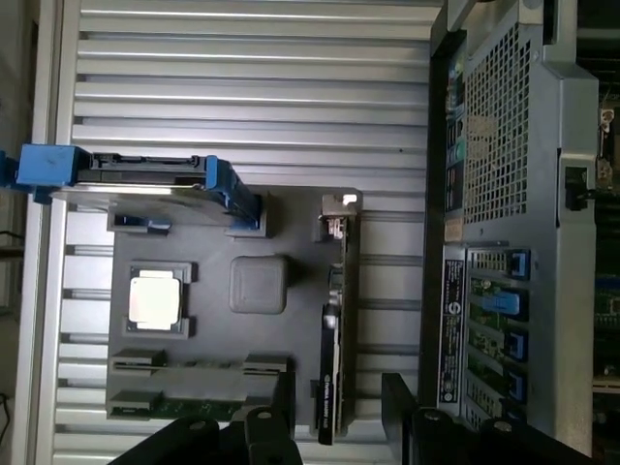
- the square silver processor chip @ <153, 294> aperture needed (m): 0.043
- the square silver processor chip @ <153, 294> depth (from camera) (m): 0.321
